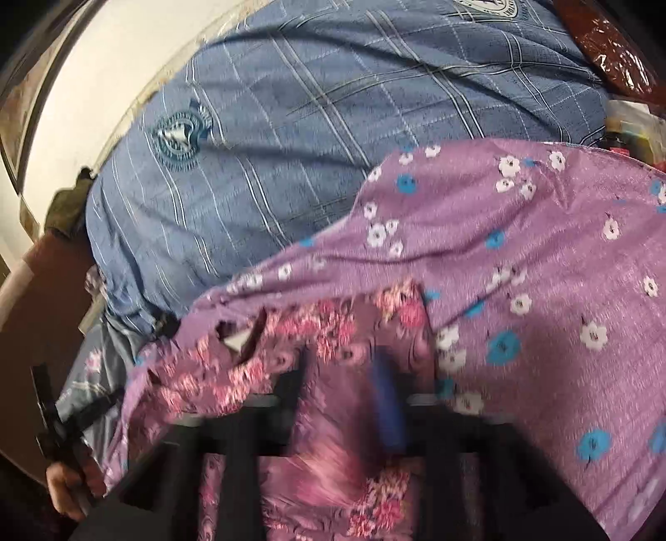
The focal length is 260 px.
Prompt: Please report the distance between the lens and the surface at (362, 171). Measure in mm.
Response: 291

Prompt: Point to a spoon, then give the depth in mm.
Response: Spoon not found

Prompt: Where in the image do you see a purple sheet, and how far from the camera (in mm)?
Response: (540, 270), 153 mm

